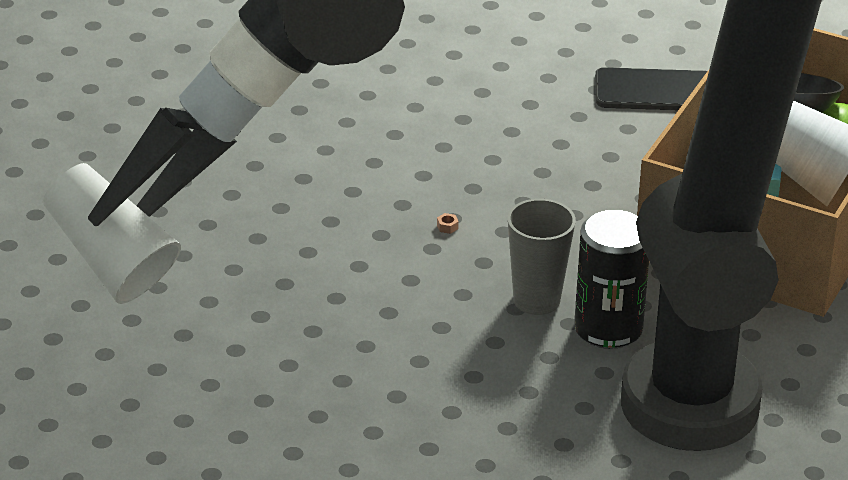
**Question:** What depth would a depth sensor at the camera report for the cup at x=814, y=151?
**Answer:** 8.8 feet

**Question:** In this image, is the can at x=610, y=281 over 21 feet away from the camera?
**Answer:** no

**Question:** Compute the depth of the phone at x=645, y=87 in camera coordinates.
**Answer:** 9.7 feet

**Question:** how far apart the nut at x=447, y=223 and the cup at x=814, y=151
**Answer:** 1.2 feet

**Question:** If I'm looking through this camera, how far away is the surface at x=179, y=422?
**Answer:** 8.3 feet

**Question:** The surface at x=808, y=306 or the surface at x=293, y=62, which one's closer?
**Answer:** the surface at x=293, y=62

